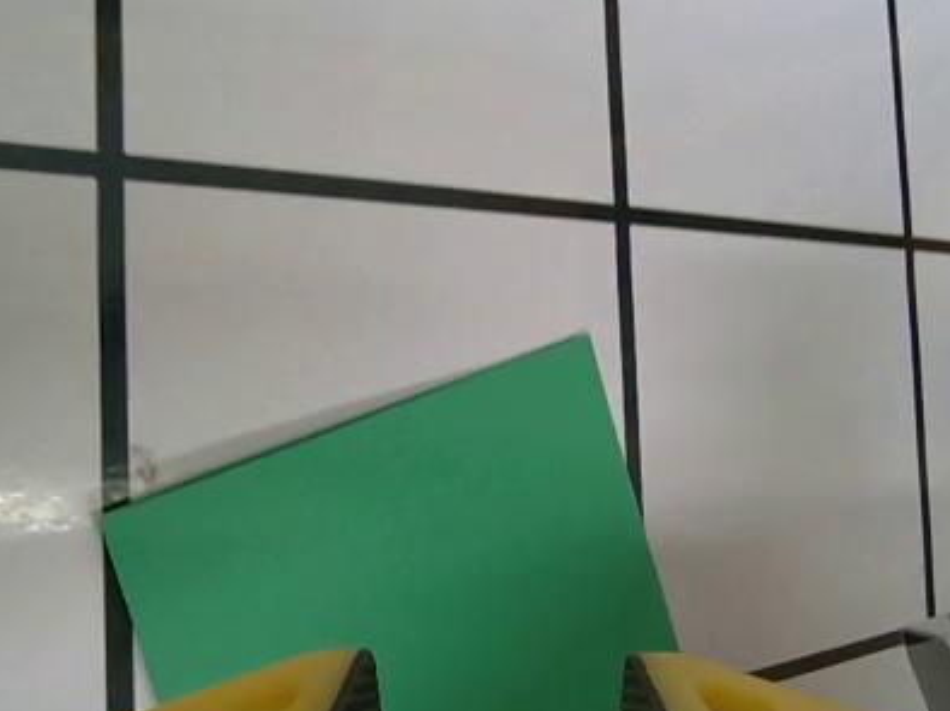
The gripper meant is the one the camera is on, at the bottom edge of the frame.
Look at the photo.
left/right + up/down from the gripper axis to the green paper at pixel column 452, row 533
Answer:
Left: 8 millimetres / down: 32 millimetres
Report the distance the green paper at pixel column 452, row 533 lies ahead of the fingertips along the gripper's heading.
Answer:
67 millimetres
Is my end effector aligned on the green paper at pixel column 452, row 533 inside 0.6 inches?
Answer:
Nope
